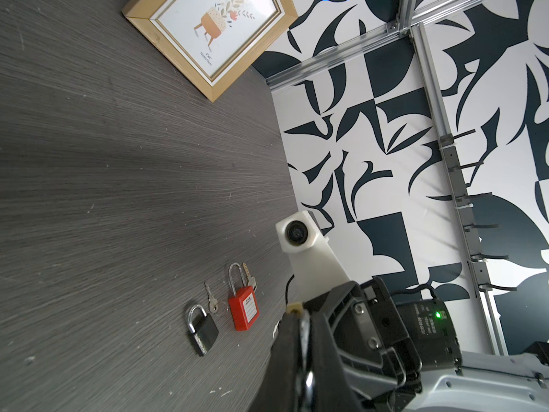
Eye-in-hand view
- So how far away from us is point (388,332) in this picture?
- 16.4 centimetres
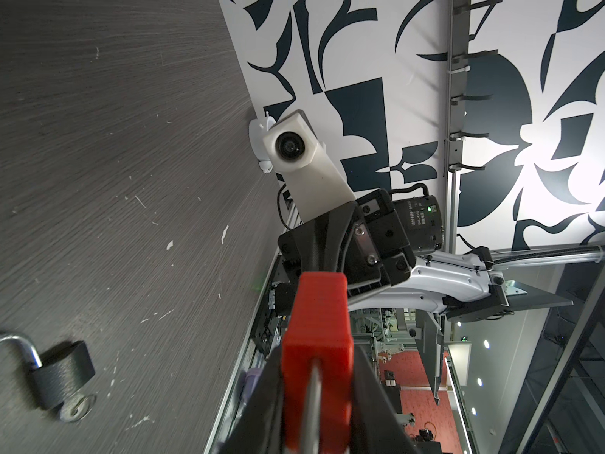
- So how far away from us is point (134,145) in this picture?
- 27.5 centimetres
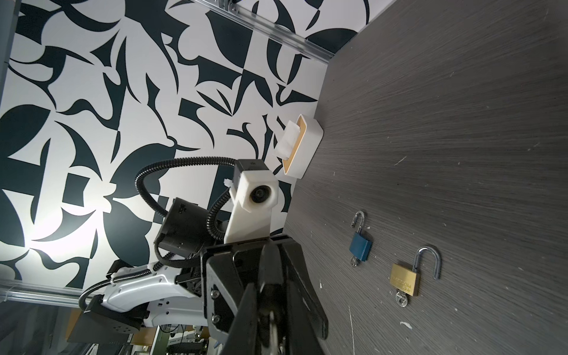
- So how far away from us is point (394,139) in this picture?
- 34.2 centimetres
